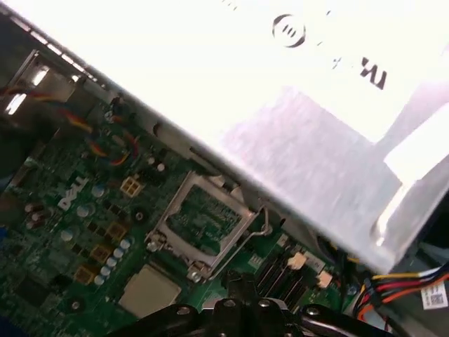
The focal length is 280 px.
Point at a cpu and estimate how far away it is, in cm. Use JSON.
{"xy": [149, 291], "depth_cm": 18.5}
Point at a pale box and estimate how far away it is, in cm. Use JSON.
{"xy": [316, 161], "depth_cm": 5.1}
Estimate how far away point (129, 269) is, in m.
0.19
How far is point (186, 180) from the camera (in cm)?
17.0
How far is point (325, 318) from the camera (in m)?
0.10
